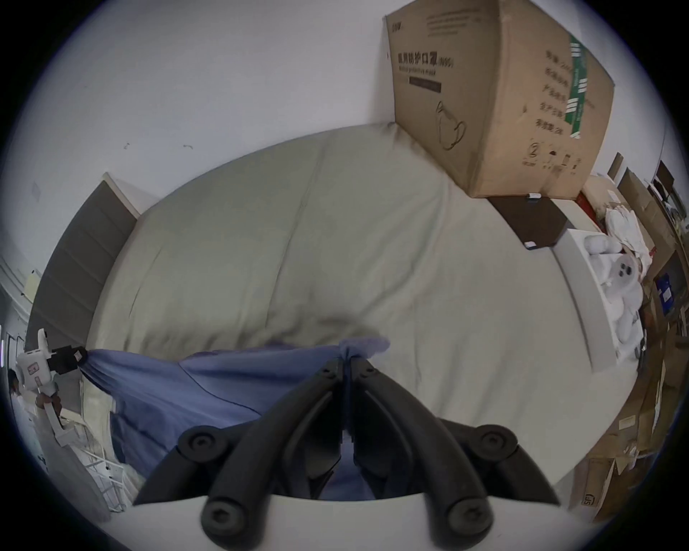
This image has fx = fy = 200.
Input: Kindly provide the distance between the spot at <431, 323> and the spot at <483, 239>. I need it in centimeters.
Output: 20.2 cm
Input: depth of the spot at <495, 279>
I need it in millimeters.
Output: 275 mm
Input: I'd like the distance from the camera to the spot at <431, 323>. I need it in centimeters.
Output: 26.0 cm
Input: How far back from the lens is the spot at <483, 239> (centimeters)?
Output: 31.9 cm
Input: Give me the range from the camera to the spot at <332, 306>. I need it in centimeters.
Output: 29.6 cm
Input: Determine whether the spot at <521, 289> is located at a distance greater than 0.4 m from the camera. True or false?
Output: False
